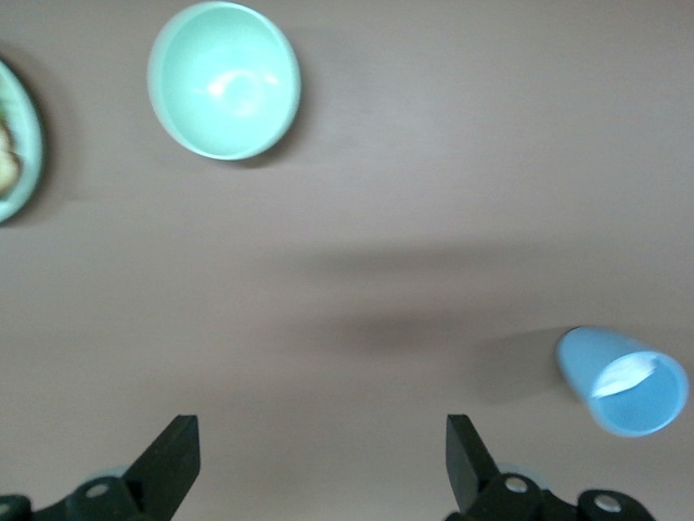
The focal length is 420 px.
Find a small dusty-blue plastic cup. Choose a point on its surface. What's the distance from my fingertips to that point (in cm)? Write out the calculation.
Where the fingertips would meet: pixel (324, 424), depth ≈ 16.4 cm
Small dusty-blue plastic cup: pixel (632, 388), depth ≈ 42.1 cm
Ahead = object depth − fingertip depth = 42.1 − 16.4 = 25.7 cm
Right of the fingertips ≈ 29.6 cm
Down from the fingertips ≈ 6.2 cm
Total distance = √(ahead² + right² + down²) = √(25.7² + 29.6² + 6.2²) = 39.7 cm
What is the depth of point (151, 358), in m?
0.50
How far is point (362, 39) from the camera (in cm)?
41.9
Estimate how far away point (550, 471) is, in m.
0.50
